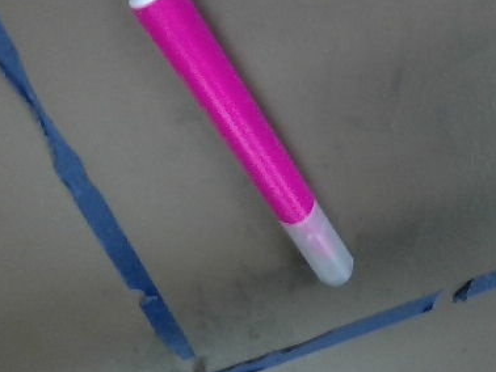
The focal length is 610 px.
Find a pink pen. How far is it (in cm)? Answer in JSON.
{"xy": [165, 12], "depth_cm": 17.2}
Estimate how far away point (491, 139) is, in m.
0.22
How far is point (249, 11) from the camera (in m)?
0.19
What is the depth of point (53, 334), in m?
0.25
